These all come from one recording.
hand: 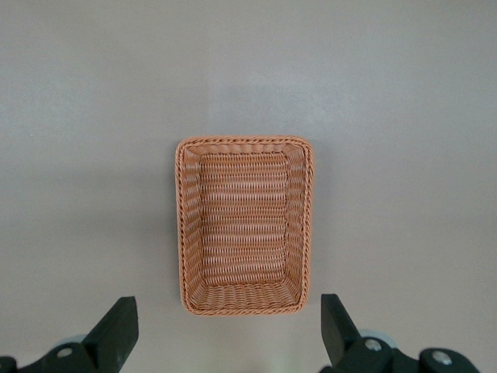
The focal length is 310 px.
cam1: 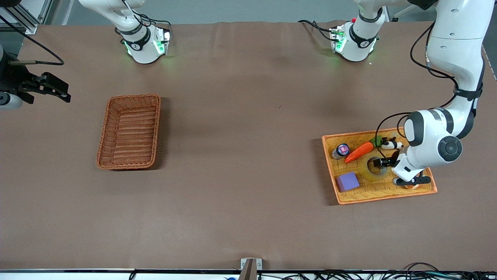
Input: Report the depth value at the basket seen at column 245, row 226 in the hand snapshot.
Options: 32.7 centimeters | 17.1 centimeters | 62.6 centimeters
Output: 62.6 centimeters
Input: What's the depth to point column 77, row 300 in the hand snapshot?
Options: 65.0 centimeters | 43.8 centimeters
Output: 65.0 centimeters
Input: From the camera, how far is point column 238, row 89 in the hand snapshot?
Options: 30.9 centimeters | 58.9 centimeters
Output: 58.9 centimeters
